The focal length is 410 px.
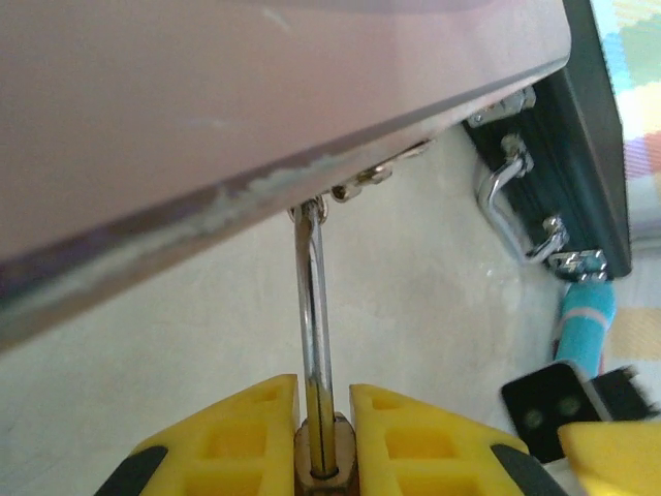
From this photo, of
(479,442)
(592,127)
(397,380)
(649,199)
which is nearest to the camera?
(479,442)

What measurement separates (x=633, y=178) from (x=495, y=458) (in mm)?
712

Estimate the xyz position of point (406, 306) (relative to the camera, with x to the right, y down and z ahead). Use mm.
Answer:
(41, 28, 202)

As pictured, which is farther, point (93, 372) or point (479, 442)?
point (93, 372)

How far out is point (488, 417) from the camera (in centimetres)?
25.8

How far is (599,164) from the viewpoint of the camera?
0.945 ft

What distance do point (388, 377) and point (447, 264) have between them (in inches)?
3.41

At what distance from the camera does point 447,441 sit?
0.067 m

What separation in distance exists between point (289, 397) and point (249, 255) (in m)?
0.065

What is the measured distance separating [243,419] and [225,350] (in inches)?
2.17

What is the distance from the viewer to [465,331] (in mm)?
248

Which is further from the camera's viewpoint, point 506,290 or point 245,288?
point 506,290

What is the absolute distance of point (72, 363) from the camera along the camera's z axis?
0.094 meters

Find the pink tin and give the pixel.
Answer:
(258, 103)

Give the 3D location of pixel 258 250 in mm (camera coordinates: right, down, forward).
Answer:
(-22, 0, 138)

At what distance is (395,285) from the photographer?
19.6 centimetres

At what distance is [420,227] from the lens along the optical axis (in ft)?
0.729

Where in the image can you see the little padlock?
(312, 300)

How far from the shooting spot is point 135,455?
2.40 inches
